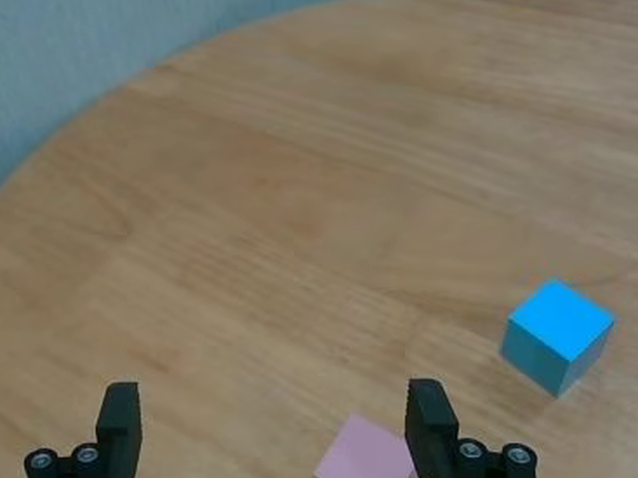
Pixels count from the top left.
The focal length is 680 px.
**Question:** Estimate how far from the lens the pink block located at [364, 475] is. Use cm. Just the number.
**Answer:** 25.1

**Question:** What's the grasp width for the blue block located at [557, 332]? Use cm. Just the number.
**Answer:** 3.6

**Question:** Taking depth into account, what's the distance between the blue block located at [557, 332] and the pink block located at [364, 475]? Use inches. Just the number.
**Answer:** 4.0

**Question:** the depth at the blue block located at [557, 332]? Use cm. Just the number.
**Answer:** 27.8

